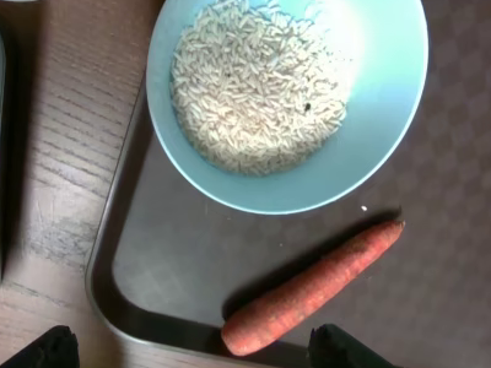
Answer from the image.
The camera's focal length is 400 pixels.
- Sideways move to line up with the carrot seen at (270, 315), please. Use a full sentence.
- Compared with the fingertips, the carrot seen at (270, 315) sits off to the side by 49 mm right.
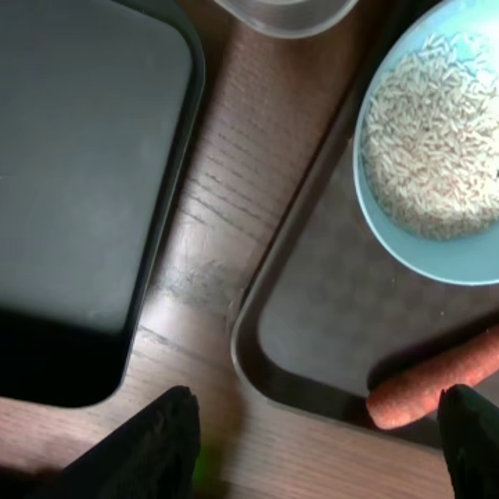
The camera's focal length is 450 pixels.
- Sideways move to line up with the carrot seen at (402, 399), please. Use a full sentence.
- Compared with the fingertips, the carrot seen at (402, 399) sits off to the side by 50 mm right.
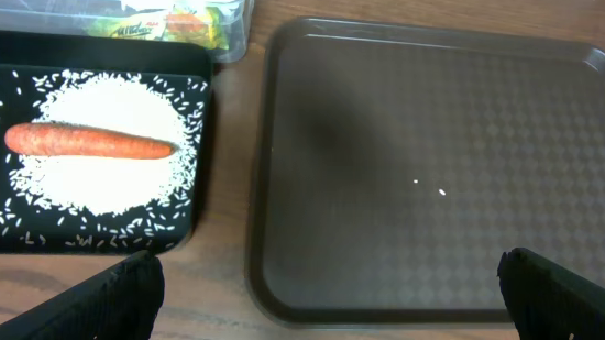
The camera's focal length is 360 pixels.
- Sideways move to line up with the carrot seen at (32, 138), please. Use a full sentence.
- Compared with the fingertips, the carrot seen at (32, 138) sits off to the side by 246 mm left.
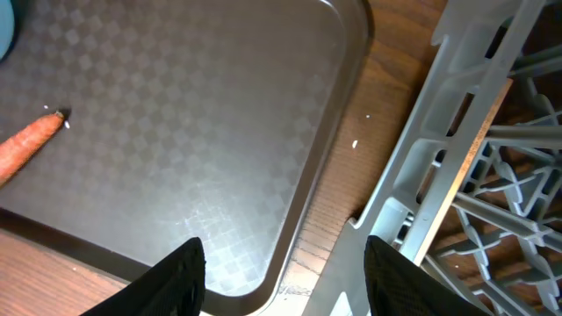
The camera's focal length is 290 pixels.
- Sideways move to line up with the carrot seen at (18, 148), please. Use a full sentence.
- Compared with the fingertips, the carrot seen at (18, 148) sits off to the side by 229 mm left.
